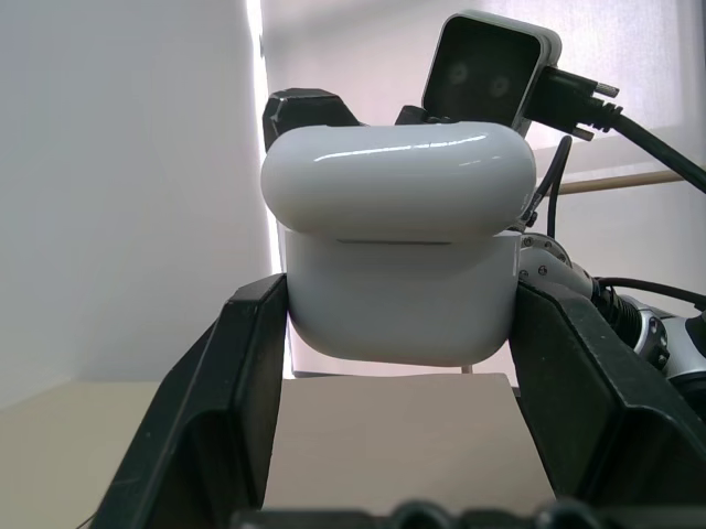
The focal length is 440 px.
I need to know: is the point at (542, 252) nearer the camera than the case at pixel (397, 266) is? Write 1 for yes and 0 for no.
0
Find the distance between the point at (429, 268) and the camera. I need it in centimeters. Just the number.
8.8
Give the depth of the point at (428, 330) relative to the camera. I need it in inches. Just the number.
3.6
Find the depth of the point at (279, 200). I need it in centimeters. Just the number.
7.9
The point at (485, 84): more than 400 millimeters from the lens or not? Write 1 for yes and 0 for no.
0
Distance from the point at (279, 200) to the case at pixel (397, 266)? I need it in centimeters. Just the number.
2.7
